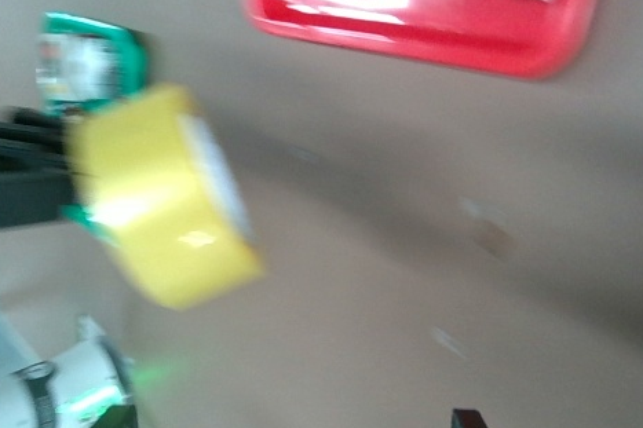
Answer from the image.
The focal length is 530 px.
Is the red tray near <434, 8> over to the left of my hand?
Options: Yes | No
No
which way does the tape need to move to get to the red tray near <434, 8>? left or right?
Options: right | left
right
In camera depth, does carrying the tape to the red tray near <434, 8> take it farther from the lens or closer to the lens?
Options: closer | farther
farther
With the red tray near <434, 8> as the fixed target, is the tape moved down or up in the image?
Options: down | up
up
